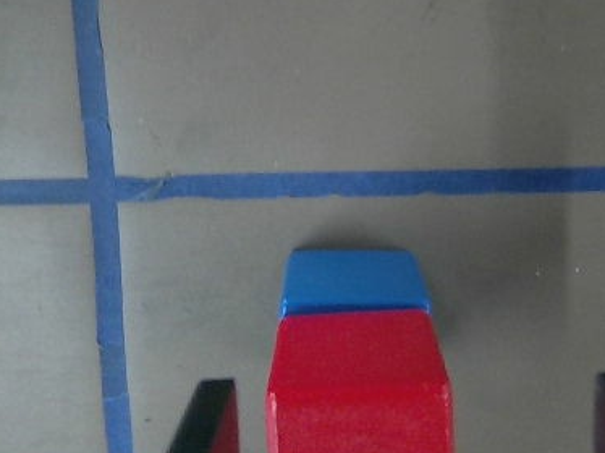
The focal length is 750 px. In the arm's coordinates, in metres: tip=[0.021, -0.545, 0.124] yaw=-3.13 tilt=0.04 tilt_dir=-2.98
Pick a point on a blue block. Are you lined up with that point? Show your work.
Blue block: pixel (327, 280)
Spot straight below the gripper: (383, 275)
Gap right in the picture ≈ -0.019 m
Gap up in the picture ≈ -0.003 m
Picture right, in the arm's axes = (cos(yaw), sin(yaw)) = (cos(-3.13), sin(-3.13)) = (-1.000, -0.012)
Picture up, in the arm's axes = (-sin(yaw), cos(yaw)) = (0.012, -1.000)
Move = gap right * picture right + gap up * picture up = -0.019 * (-1.000, -0.012) + (-0.003) * (0.012, -1.000) = (0.019, 0.003) m
Goal = tip + move = (0.021, -0.545) + (0.019, 0.003) = (0.040, -0.542) m
Distance to move = sqrt(0.019^2 + 0.003^2) = 0.019 m
Lined up (within 0.02 m)? 0.019 < 0.02, so yes
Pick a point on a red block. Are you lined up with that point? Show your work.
Red block: pixel (359, 389)
Spot straight below the gripper: (383, 275)
Gap right in the picture ≈ -0.010 m
Gap up in the picture ≈ -0.013 m
Picture right, in the arm's axes = (cos(yaw), sin(yaw)) = (cos(-3.13), sin(-3.13)) = (-1.000, -0.012)
Picture up, in the arm's axes = (-sin(yaw), cos(yaw)) = (0.012, -1.000)
Move = gap right * picture right + gap up * picture up = -0.010 * (-1.000, -0.012) + (-0.013) * (0.012, -1.000) = (0.010, 0.013) m
Goal = tip + move = (0.021, -0.545) + (0.010, 0.013) = (0.031, -0.532) m
Distance to move = sqrt(0.010^2 + 0.013^2) = 0.016 m
Lined up (within 0.02 m)? 0.016 < 0.02, so yes
